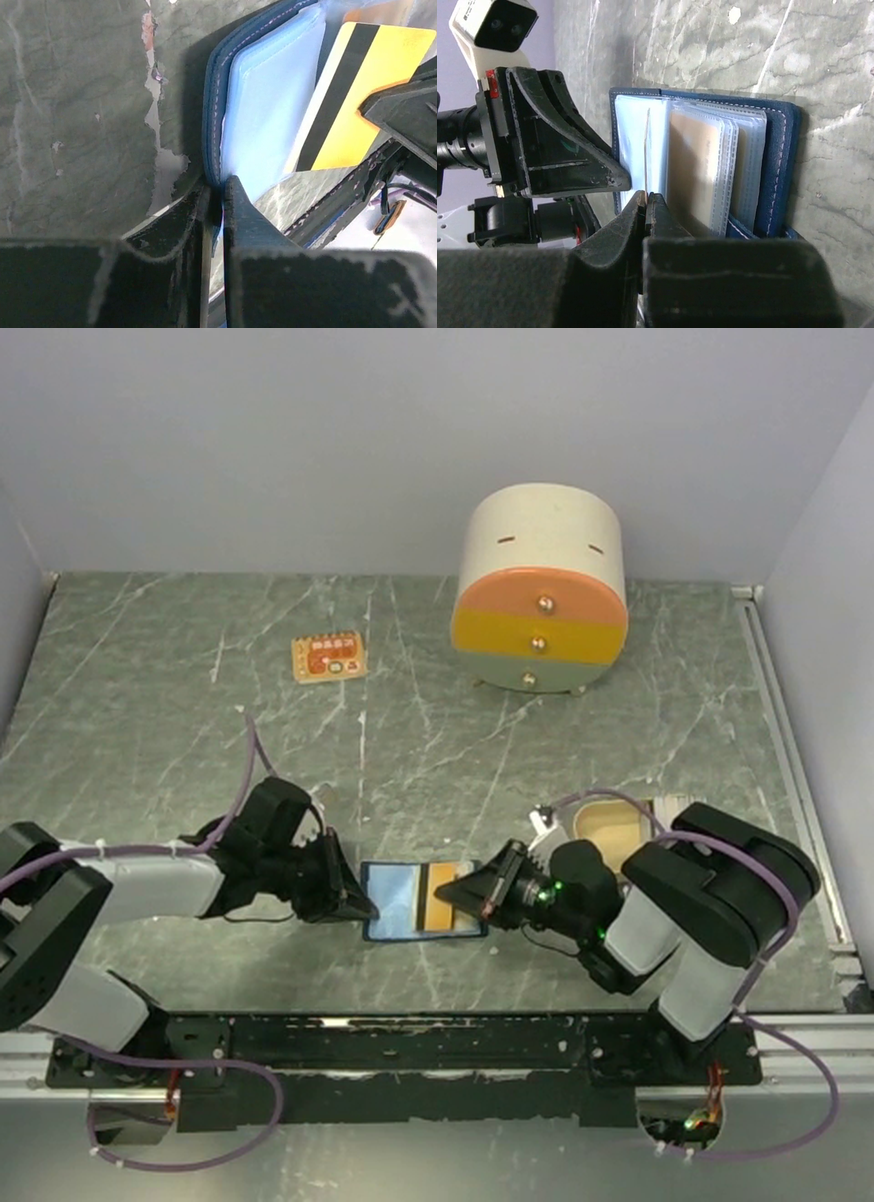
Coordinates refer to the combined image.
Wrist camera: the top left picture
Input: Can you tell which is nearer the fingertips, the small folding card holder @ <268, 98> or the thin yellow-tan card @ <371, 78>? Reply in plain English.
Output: The small folding card holder is nearer.
